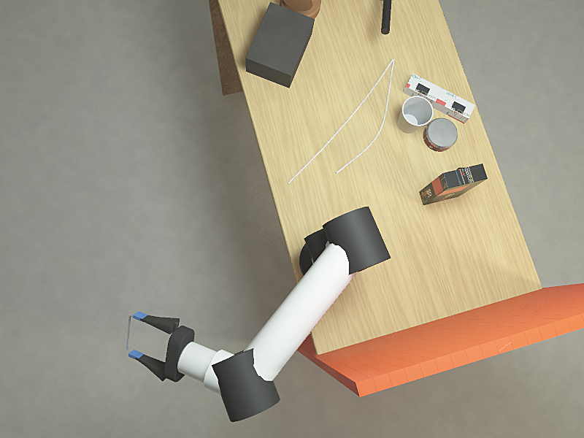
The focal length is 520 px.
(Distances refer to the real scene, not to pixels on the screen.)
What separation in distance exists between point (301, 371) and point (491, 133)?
1376 millimetres

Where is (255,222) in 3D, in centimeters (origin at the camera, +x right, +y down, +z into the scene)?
(-15.9, 1.4, 222.5)

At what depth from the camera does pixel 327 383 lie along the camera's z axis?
2116mm

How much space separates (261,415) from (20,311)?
106.4cm

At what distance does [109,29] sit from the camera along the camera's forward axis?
235.0 cm

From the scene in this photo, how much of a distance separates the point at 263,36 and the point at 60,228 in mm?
1333

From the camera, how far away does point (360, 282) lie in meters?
1.29

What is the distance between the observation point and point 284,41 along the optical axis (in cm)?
132.3

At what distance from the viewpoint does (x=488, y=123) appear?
238.9 cm

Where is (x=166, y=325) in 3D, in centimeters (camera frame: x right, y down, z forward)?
(-25.0, 21.4, 103.1)

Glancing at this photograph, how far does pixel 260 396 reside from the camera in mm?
971

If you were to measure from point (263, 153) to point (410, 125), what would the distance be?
382 mm

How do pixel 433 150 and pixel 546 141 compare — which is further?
pixel 546 141

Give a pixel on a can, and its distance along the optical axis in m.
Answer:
(440,134), 1.345 m

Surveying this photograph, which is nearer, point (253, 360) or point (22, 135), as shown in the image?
point (253, 360)

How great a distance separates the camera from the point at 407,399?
2.12 metres

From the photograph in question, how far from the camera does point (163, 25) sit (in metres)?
2.37

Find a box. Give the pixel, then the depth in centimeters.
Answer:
(452,184), 117.1 centimeters

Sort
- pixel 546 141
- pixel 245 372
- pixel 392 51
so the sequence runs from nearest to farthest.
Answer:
pixel 245 372 < pixel 392 51 < pixel 546 141

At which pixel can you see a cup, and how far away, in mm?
[415,114], 1374 mm
